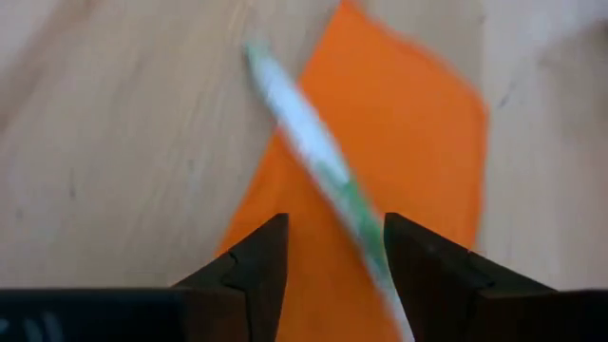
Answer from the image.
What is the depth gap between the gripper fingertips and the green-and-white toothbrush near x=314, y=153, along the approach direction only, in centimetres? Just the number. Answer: 2.2
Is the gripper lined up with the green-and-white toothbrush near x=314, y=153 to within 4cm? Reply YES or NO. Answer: YES
